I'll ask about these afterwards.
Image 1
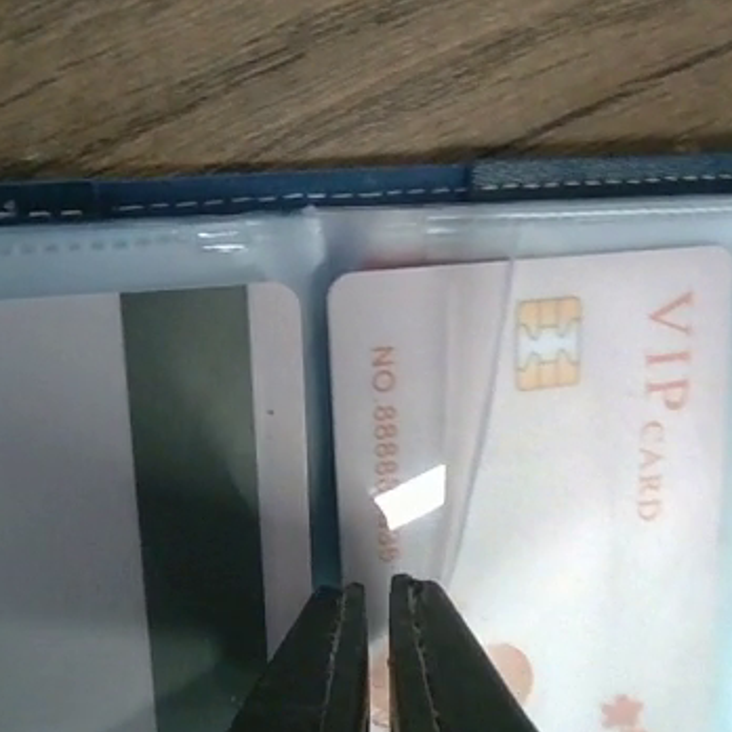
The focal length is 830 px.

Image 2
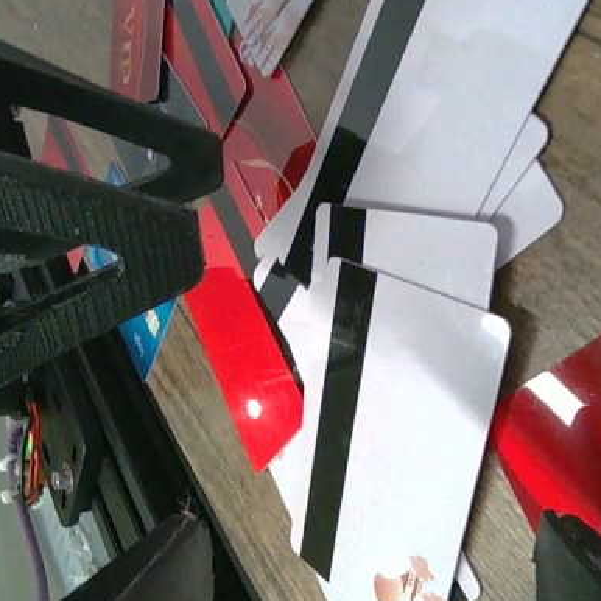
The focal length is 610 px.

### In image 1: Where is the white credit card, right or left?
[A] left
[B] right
B

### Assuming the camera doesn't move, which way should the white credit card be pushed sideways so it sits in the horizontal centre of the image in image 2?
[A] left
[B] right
A

